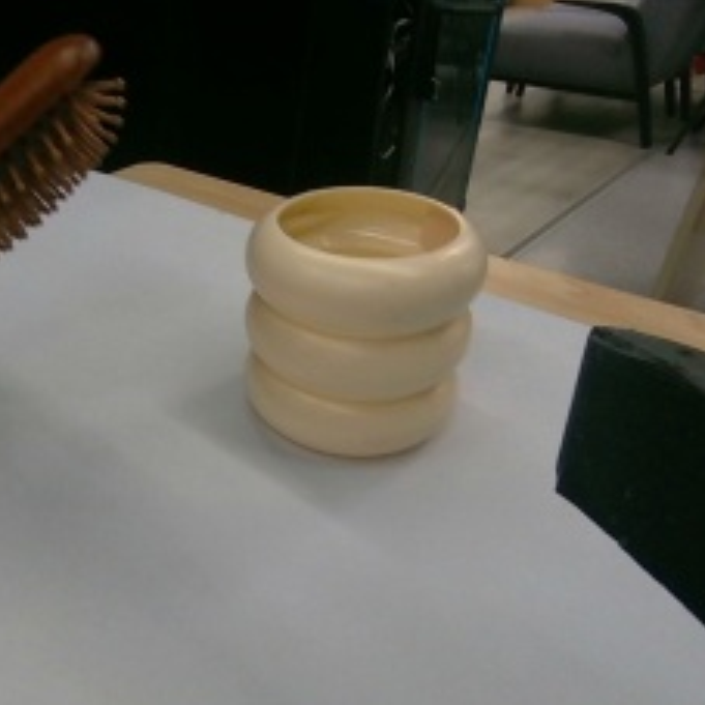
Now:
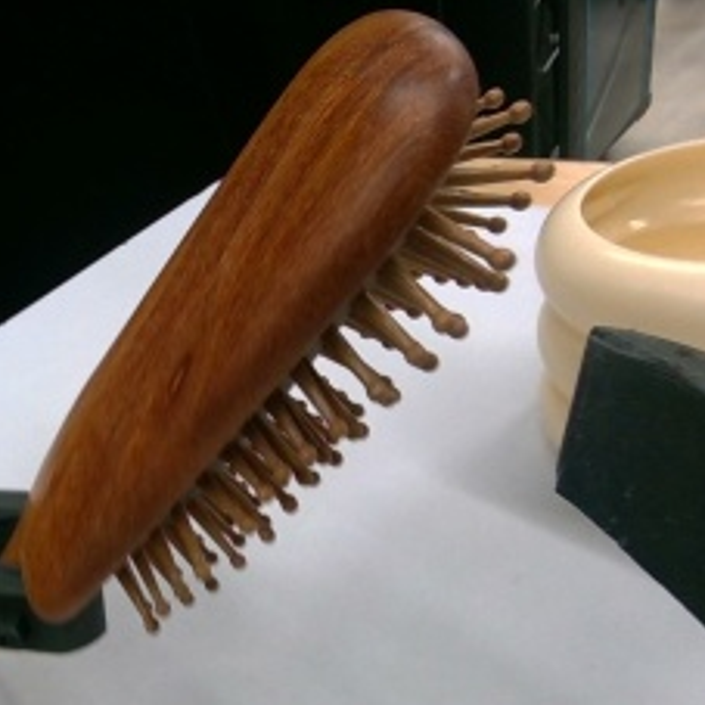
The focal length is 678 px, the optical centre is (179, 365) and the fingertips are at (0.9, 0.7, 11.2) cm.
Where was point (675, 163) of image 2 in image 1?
[353, 200]
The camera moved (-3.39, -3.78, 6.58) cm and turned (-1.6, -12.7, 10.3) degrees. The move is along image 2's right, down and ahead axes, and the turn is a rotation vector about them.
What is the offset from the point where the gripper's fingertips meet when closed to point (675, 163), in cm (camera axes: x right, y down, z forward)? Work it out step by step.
Match in image 1: (353, 200)
Lens distortion: small
Without the rotation = (353, 200) rotated by (1.6, 12.7, -10.3) degrees = (489, 120)
Parallax in x = 489 - 675 = -186 px
Pixels from centre = 489 - 179 = 310 px
Depth = (focal length × move right - pixels from centre × move ahead) / parallax = (678 × (-3.39) - 310 × 6.58) / (-186) = (-2298.42 - 2039.8) / (-186) = -4338.22 / (-186) = 23.3 cm
Right of the camera ≈ 17.3 cm
Down from the camera ≈ -7.1 cm
Offset = (right, down, depth) - fingertips = (17.3, -7.1, 23.3) - (0.9, 0.7, 11.2) = (16.4, -7.8, 12.1) cm
Between the fingers? no
